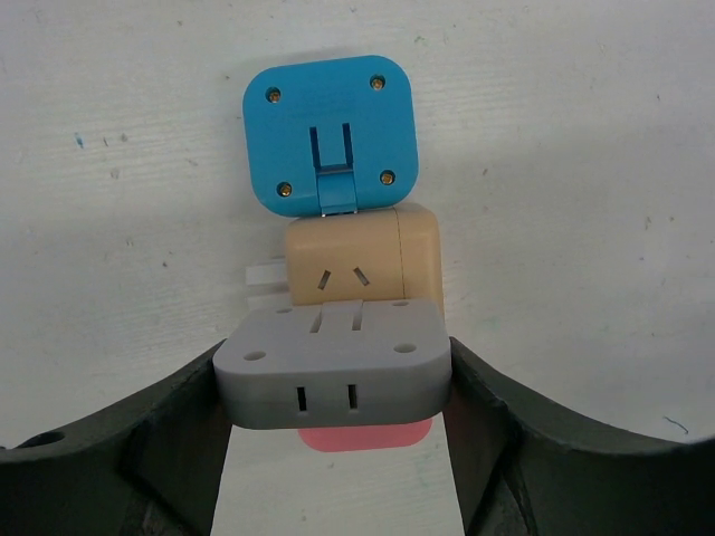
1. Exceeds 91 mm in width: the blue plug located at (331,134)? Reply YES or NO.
NO.
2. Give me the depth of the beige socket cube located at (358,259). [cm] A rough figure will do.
I'd say 16 cm.
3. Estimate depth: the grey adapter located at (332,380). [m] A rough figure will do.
I'd estimate 0.11 m.
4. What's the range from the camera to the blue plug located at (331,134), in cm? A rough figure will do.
Roughly 16 cm.
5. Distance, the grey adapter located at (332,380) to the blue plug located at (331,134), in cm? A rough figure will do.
It comes to 10 cm.
